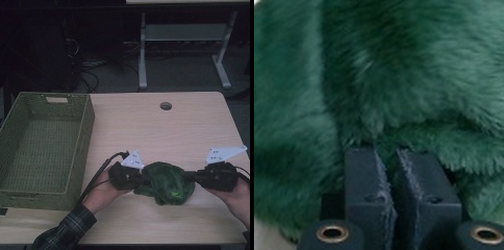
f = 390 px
| camera proximity the point at 416,245 vs the point at 281,98 | the point at 416,245 |
| distance from camera to the point at 501,89 | 8.6 cm |
| depth reading for the fur at 473,50 | 9.4 cm |
| the point at 423,121 distance from viewpoint | 9.1 cm |
